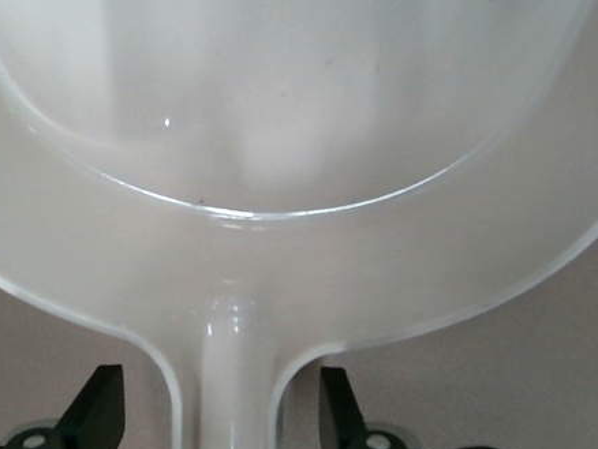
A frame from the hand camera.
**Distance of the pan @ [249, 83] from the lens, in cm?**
Roughly 16.9 cm from the viewpoint.

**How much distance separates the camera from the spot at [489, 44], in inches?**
Estimated at 6.5 in.

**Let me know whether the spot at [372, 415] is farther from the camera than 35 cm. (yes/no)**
No.

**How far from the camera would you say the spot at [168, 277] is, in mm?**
It's 163 mm away.

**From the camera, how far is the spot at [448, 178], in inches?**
Close to 7.0 in.

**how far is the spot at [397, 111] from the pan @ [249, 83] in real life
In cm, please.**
Roughly 4.9 cm in a straight line.

